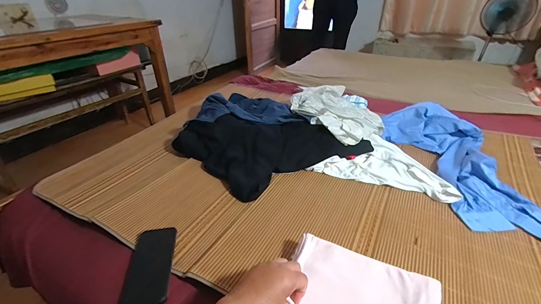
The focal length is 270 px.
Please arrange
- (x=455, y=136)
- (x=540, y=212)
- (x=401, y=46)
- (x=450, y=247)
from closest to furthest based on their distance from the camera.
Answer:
1. (x=450, y=247)
2. (x=540, y=212)
3. (x=455, y=136)
4. (x=401, y=46)

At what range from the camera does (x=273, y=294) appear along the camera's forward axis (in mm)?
391

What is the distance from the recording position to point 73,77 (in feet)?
4.710

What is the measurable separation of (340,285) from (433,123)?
0.800 meters

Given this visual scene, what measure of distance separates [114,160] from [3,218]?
29.6 centimetres

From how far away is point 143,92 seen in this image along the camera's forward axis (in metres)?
1.808

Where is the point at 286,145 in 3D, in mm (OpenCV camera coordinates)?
(52, -20, 859)

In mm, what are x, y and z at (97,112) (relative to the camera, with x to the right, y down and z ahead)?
(-1278, -291, 1960)

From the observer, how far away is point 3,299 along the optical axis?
3.037 feet

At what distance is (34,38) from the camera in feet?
3.591

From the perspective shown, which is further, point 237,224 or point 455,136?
point 455,136

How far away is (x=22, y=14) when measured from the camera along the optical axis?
158.1 cm

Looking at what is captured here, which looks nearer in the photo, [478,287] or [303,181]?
[478,287]

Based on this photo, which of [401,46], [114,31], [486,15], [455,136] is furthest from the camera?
[401,46]

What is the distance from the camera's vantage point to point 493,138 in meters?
0.969

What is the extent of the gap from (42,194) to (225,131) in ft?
1.729

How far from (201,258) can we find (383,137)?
30.08 inches

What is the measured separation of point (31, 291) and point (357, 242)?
3.749 ft

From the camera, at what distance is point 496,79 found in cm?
163.6

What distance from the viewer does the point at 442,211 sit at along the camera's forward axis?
694 millimetres

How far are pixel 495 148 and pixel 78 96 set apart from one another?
7.590 ft

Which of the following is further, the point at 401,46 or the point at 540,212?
the point at 401,46

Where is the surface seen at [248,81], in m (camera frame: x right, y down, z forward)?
(-0.123, -0.388, 1.461)
